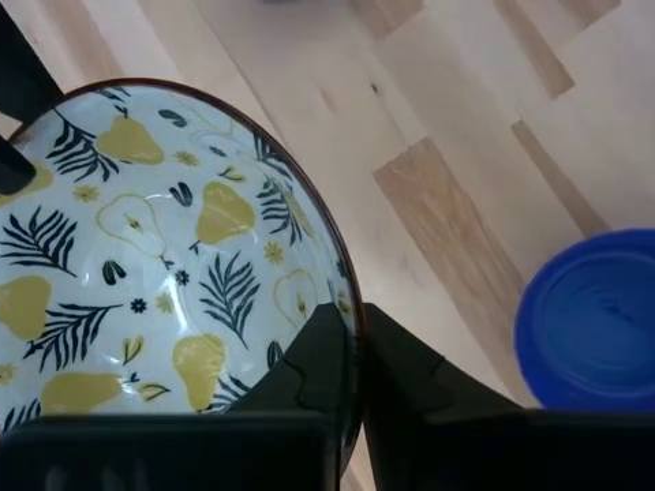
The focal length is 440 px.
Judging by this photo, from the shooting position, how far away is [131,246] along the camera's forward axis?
15.7 cm

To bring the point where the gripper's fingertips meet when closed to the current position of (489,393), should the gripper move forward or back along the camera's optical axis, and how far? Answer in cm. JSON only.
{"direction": "back", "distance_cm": 4.4}

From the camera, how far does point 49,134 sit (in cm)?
12.9

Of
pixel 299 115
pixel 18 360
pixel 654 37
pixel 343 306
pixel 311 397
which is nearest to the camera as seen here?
pixel 311 397

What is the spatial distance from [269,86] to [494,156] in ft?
0.584

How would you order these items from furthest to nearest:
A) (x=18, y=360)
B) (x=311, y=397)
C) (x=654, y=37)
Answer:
(x=654, y=37) → (x=18, y=360) → (x=311, y=397)

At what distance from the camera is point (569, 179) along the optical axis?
29.0 cm

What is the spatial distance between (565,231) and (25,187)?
0.965 feet

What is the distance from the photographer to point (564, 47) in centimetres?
28.7

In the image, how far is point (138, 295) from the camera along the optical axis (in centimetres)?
16.2

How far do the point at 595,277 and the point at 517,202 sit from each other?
0.067 meters

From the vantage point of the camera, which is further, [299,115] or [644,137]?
[299,115]

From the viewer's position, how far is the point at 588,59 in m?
0.283

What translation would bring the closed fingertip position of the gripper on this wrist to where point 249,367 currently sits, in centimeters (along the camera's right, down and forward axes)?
(-3.4, 2.3, 4.7)

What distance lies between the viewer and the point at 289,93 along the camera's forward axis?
0.345 metres

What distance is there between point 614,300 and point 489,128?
0.136 meters

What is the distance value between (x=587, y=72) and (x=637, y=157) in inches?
2.41

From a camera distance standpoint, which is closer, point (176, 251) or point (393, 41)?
point (176, 251)

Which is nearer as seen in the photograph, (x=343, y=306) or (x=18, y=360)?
(x=343, y=306)

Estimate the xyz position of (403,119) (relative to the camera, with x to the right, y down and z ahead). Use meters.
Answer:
(0.054, -0.090, 0.320)

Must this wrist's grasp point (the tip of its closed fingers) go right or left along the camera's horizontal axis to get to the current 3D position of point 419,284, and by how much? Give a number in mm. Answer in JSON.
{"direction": "right", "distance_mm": 60}

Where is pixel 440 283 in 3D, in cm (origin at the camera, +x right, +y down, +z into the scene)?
(7.9, 2.7, 31.7)

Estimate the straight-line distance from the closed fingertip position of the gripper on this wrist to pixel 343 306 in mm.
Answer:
10

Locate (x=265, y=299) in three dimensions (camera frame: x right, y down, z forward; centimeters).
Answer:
(-2.2, 1.9, 15.2)

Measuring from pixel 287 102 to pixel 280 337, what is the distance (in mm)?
244

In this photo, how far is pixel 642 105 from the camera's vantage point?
276 millimetres

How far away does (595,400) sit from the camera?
276mm
